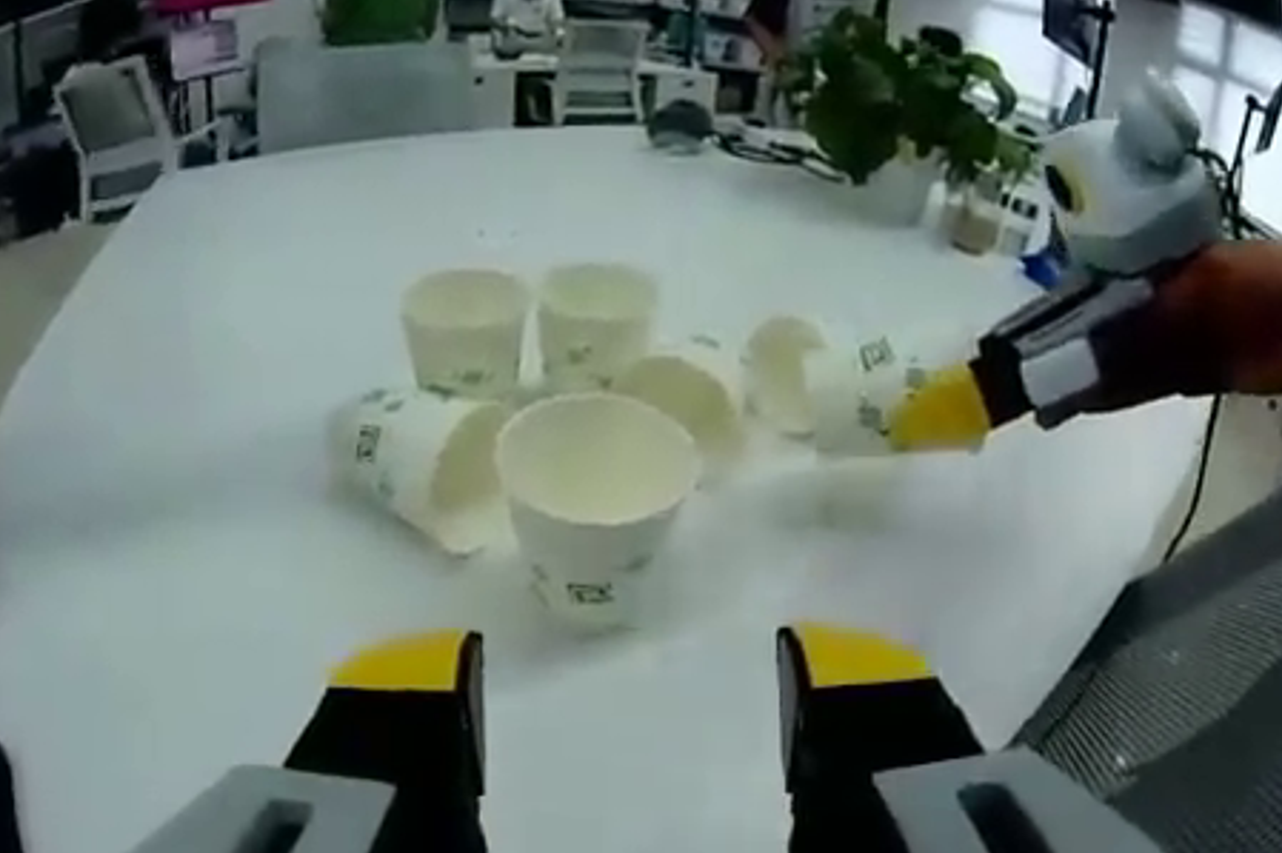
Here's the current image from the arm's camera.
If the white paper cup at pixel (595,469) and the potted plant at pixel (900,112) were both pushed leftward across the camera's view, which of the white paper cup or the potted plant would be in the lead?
the white paper cup
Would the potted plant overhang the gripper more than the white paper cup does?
yes
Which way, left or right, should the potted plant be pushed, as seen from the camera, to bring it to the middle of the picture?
left
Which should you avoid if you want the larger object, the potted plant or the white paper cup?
the white paper cup
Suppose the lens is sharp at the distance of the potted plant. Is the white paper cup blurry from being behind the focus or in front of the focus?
in front of the focus
